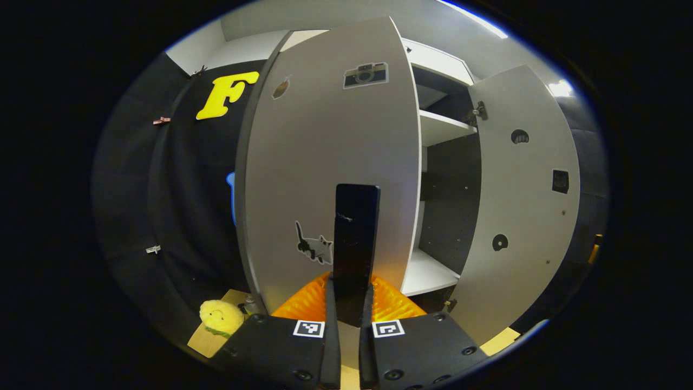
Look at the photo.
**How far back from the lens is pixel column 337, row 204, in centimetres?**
About 11.4 cm.

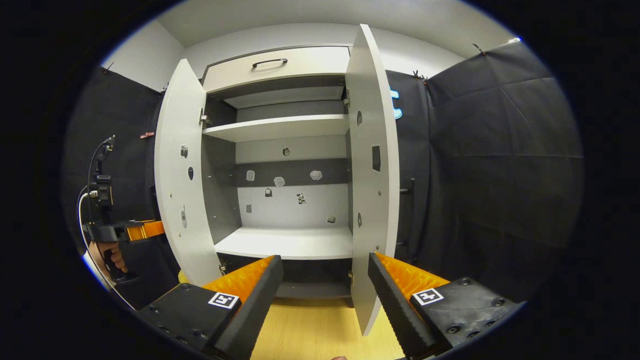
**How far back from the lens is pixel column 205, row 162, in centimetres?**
About 49.7 cm.

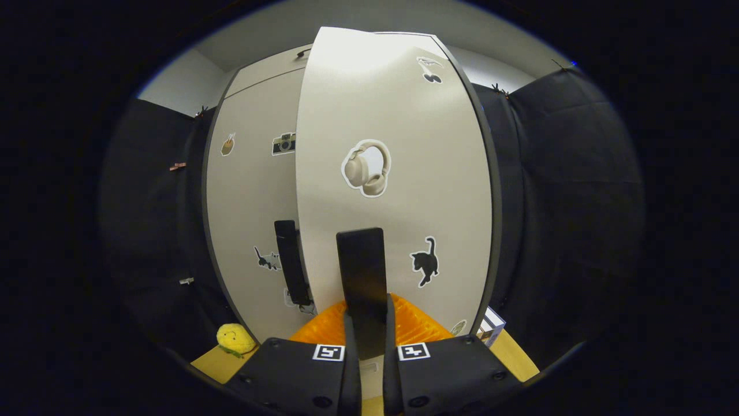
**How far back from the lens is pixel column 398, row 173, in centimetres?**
About 15.9 cm.

